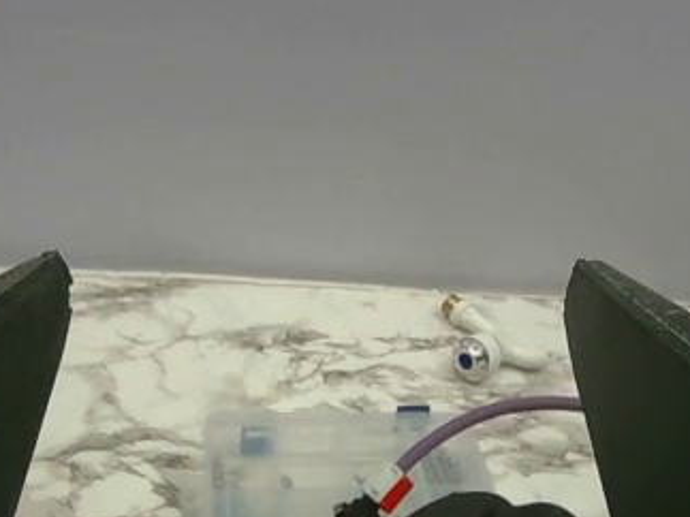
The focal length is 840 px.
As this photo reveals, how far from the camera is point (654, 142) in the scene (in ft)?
2.590

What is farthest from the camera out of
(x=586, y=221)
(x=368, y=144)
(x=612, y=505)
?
(x=586, y=221)

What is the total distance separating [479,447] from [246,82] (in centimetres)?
35.9

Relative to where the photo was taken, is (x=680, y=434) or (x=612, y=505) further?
(x=612, y=505)

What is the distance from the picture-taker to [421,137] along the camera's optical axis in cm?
75.6

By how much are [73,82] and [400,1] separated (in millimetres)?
279

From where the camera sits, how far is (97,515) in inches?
22.88

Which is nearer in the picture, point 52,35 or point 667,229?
point 52,35

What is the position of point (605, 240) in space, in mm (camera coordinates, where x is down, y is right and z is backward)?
(-19, 266, -853)

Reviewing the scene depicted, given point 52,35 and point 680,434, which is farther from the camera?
point 52,35

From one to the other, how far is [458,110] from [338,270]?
0.201m

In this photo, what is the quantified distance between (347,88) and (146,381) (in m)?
0.296

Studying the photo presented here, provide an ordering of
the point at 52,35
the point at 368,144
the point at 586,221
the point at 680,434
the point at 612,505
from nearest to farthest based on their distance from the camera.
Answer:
1. the point at 680,434
2. the point at 612,505
3. the point at 52,35
4. the point at 368,144
5. the point at 586,221

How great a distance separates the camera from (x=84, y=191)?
0.745m

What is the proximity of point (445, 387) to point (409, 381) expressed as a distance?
0.032 metres

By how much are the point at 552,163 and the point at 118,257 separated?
419 millimetres

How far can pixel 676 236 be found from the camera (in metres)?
0.861

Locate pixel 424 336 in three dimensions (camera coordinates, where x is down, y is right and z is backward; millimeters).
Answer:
(71, 74, -791)

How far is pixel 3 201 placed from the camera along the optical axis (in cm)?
74.2

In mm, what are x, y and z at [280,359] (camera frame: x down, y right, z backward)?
(86, -55, -736)

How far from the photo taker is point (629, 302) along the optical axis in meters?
0.120

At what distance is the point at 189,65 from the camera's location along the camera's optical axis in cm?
68.8

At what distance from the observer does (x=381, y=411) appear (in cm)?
70.4
